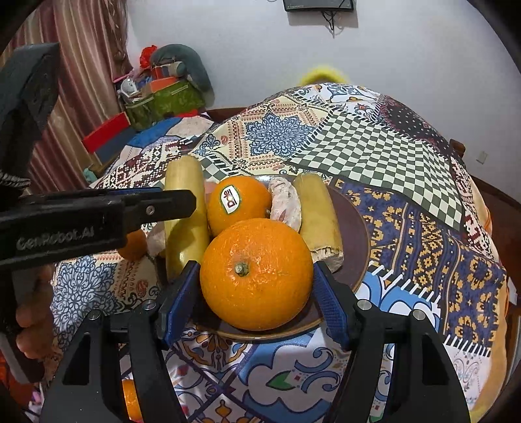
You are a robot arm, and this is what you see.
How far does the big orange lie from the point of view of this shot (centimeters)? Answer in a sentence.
It's 9.2 cm away.

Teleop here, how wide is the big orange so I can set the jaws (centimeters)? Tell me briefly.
About 6.0 cm.

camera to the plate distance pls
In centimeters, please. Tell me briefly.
Roughly 15.7 cm from the viewpoint.

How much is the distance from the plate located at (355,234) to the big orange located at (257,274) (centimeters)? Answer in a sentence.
They're about 10.8 cm apart.

